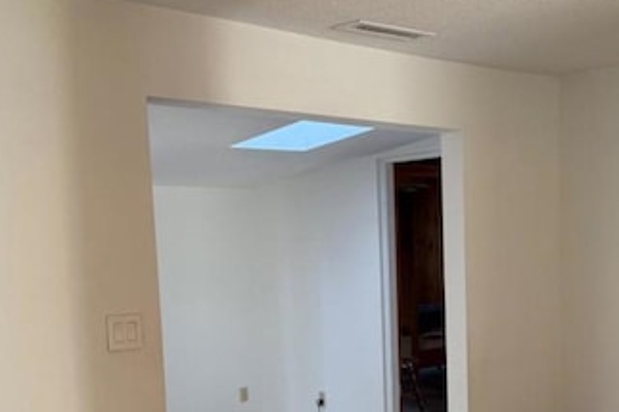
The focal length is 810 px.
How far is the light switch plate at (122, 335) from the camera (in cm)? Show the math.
Endpoints: (106, 332), (143, 332)
Actual span ≈ 12.4 cm
Apparent span = 143 - 106 = 37 px
Distance from the camera = focal length × actual span / apparent span = 810 × 12.4 / 37 = 271.5 cm
